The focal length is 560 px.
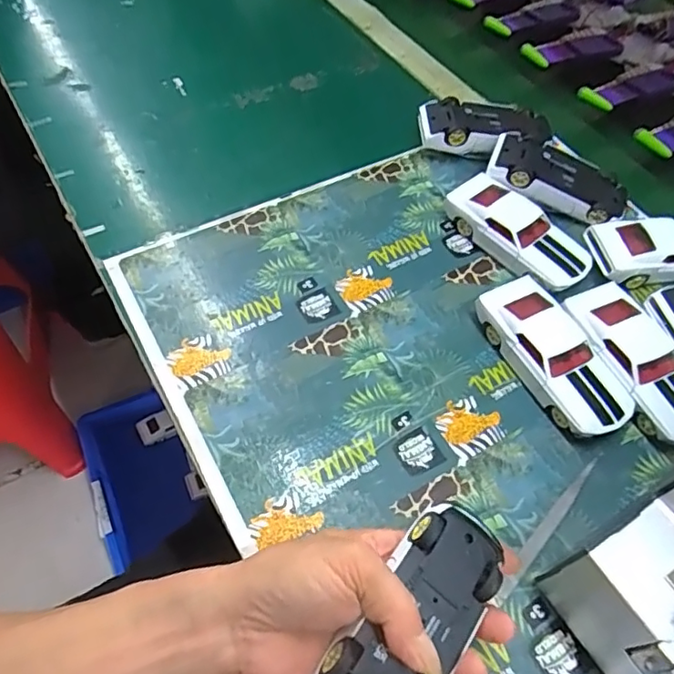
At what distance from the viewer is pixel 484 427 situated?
1.306ft

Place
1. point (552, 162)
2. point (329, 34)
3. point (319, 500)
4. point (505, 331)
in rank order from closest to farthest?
point (319, 500) → point (505, 331) → point (552, 162) → point (329, 34)

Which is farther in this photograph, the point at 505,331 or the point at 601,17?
the point at 601,17

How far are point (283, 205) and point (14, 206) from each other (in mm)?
456

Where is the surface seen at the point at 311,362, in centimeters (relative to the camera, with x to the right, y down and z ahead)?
(-1.9, 1.9, 42.2)

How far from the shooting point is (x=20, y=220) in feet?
2.56

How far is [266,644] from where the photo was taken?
0.26 meters

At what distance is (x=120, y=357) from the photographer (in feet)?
4.15

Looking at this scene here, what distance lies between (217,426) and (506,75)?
589 millimetres

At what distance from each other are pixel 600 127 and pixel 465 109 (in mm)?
205

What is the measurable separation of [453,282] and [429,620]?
0.27m

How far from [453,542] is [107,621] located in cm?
17.9

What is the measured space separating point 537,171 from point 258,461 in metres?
0.34

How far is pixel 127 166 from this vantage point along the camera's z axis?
526 millimetres

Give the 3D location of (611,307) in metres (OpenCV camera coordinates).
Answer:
(0.207, -0.022, 0.425)

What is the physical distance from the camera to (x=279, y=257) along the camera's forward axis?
476mm

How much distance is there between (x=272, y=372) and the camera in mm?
413

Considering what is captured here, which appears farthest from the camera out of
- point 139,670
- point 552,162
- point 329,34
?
point 329,34

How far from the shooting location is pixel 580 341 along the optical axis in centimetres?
39.8

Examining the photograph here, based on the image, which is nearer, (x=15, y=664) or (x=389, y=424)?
(x=15, y=664)

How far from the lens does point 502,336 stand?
1.361 ft

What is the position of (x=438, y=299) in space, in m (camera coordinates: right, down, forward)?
(0.082, -0.031, 0.458)

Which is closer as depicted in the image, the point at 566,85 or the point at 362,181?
the point at 362,181
